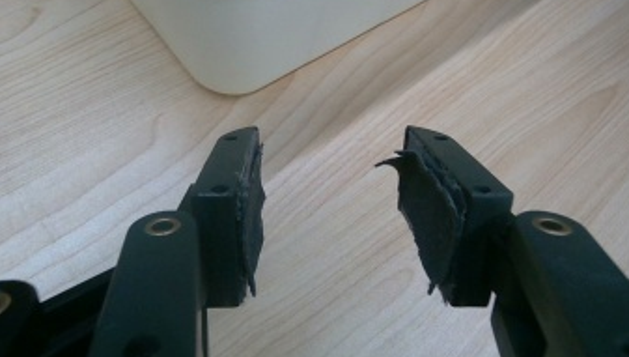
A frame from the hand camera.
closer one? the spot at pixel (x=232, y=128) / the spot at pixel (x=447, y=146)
the spot at pixel (x=447, y=146)
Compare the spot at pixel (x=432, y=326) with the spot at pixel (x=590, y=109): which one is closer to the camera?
the spot at pixel (x=432, y=326)
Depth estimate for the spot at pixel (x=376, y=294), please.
7.0 inches
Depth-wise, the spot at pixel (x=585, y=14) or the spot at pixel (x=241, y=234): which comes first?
the spot at pixel (x=241, y=234)
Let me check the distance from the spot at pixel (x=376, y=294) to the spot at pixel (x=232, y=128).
4.1 inches
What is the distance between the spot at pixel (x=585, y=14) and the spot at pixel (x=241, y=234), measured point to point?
12.5 inches
